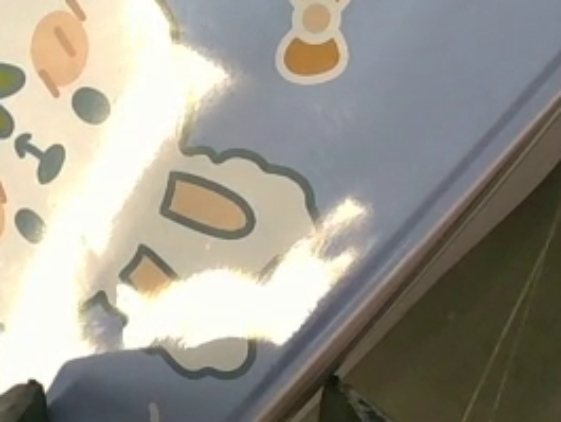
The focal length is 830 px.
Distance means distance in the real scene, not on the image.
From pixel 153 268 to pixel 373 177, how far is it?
40 mm

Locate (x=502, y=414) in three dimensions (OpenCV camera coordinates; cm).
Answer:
(4.6, 4.2, 17.2)

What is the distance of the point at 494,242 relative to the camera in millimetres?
175

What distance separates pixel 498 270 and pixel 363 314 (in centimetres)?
5.3

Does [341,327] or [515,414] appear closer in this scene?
[341,327]

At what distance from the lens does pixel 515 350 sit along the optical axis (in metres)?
0.172

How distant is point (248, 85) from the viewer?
0.132m

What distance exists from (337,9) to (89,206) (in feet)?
0.171

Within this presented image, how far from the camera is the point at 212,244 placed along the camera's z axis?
135 millimetres

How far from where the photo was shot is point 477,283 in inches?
6.93

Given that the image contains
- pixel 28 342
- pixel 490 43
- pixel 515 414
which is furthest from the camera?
pixel 515 414

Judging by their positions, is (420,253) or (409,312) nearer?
(420,253)

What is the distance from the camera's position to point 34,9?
0.465 feet

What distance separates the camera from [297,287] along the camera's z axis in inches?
5.18

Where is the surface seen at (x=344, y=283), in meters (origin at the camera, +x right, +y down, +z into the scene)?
(0.010, 0.011, 0.130)

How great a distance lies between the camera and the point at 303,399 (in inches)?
6.03

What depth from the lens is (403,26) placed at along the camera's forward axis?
0.125 metres

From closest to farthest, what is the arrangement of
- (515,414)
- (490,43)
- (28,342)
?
1. (490,43)
2. (28,342)
3. (515,414)

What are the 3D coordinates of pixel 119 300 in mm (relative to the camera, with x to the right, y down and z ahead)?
(-28, 15, 141)

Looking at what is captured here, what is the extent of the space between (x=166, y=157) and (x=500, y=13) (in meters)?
0.055

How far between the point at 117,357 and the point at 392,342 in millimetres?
68

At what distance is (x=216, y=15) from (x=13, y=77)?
39 millimetres

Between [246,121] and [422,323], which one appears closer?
[246,121]
